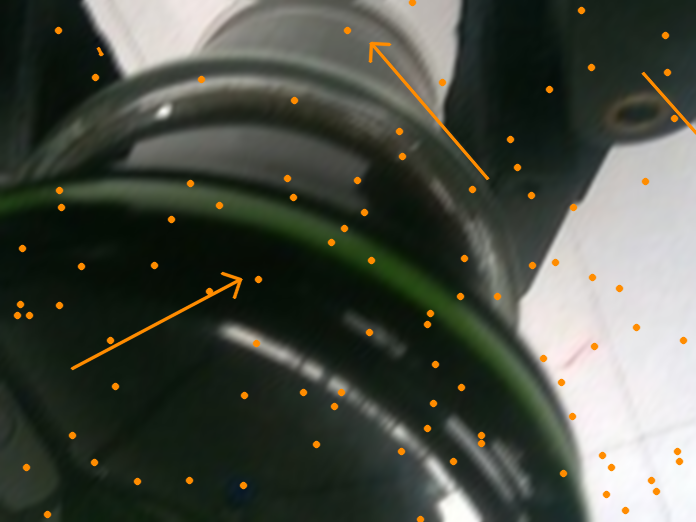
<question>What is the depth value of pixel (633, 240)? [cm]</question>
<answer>24.5</answer>
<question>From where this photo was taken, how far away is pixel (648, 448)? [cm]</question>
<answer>27.6</answer>
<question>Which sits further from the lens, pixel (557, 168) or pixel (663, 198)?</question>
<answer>pixel (663, 198)</answer>
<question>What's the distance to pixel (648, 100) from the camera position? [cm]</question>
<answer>6.9</answer>
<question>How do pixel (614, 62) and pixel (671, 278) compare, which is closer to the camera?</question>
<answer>pixel (614, 62)</answer>
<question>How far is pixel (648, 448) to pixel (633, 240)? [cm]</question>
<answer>7.9</answer>
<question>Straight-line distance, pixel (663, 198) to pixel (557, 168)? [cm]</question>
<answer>17.9</answer>
